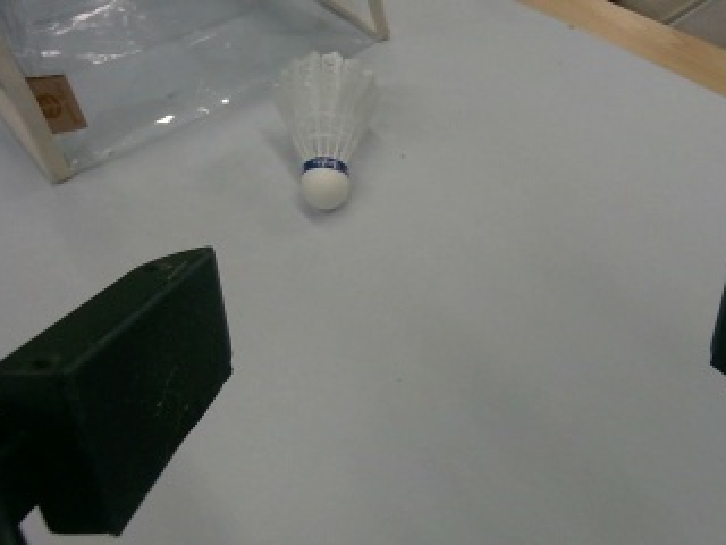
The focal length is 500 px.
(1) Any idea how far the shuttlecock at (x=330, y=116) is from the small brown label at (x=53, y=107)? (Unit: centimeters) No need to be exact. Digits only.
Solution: 15
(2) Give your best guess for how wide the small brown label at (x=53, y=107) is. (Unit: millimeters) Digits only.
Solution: 19
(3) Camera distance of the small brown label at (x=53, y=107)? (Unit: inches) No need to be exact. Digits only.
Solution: 11
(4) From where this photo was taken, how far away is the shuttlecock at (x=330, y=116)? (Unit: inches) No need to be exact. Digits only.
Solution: 11
